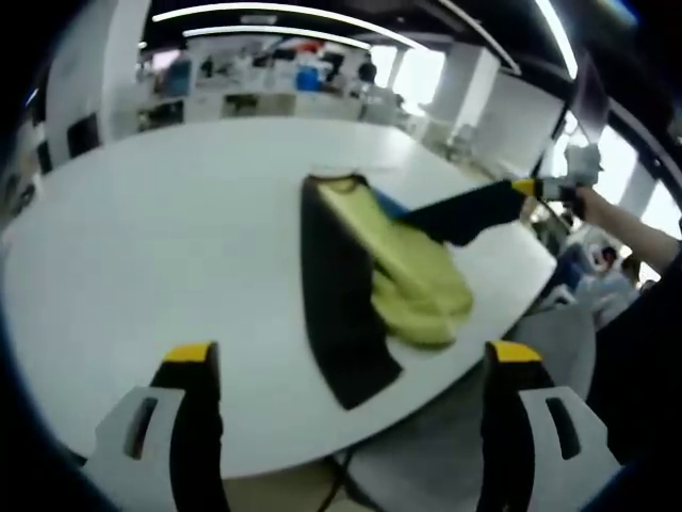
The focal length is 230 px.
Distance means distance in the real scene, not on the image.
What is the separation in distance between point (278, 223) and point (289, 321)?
0.632 feet

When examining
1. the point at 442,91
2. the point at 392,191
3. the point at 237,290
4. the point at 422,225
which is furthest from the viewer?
the point at 442,91

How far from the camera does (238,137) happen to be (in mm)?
660

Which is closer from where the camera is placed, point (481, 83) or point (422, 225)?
point (422, 225)

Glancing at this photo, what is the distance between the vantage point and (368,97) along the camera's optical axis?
2.230 metres

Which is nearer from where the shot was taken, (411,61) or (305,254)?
(305,254)

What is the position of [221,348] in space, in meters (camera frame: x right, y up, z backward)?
(-0.151, -0.115, -0.217)

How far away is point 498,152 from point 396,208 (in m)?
4.958

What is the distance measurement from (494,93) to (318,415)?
5716 mm

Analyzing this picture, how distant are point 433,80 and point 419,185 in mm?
4971

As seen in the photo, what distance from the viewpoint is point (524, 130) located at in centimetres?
312.2

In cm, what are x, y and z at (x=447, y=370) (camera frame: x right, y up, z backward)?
(13.4, -16.7, -26.2)

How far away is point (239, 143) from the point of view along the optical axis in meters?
0.620

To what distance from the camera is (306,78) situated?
1.909 meters

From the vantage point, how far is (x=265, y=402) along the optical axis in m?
0.190

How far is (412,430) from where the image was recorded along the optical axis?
196mm

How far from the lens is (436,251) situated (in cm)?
41.8
